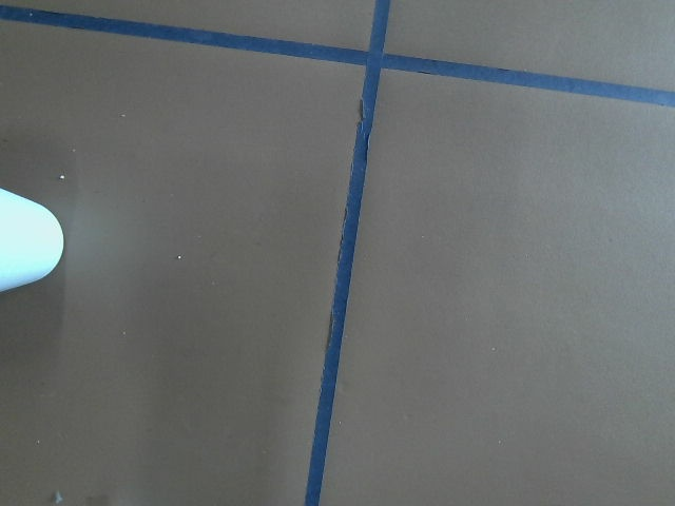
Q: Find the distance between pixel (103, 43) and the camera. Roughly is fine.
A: ~0.34 meters
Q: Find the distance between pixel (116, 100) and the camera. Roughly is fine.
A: ~0.34 meters
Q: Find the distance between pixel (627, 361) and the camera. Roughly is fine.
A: ~0.34 meters
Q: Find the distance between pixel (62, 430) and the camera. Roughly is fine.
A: ~0.34 meters
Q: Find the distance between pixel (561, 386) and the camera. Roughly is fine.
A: ~0.34 meters
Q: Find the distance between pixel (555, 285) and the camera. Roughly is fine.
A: ~0.34 meters
